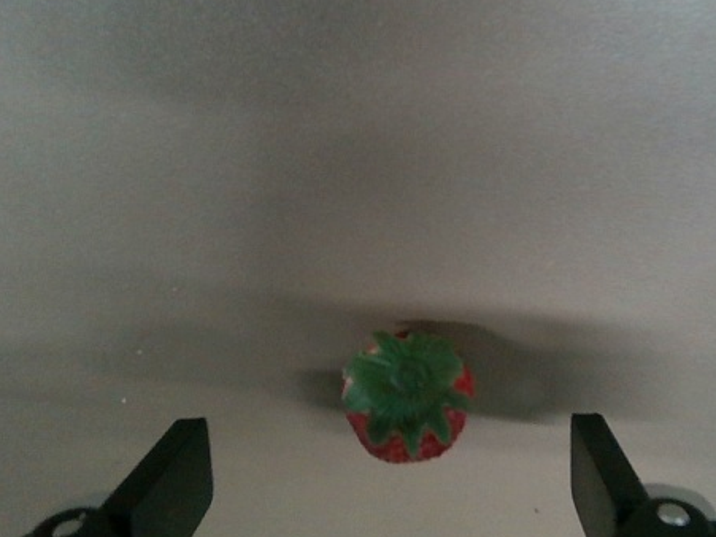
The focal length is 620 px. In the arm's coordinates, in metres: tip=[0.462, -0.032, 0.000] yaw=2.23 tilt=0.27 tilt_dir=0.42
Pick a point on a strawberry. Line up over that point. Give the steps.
Strawberry: at (408, 386)
Spot straight below the gripper: (392, 429)
Offset right in the image ≈ 0.007 m
Offset up in the image ≈ 0.026 m
Image right, in the arm's axes = (cos(yaw), sin(yaw)) = (cos(2.23), sin(2.23)) = (-0.612, 0.790)
Image up, in the arm's axes = (-sin(yaw), cos(yaw)) = (-0.790, -0.612)
Move = offset right × image right + offset up × image up = 0.007 × (-0.612, 0.790) + 0.026 × (-0.790, -0.612) = (-0.025, -0.010) m
Goal = tip + move = (0.462, -0.032) + (-0.025, -0.010) = (0.437, -0.042) m
Length of the move = √((-0.025)² + (-0.010)²) = 0.027 m
Lined up to begin with (within 0.02 m)? 0.027 ≥ 0.02, so no
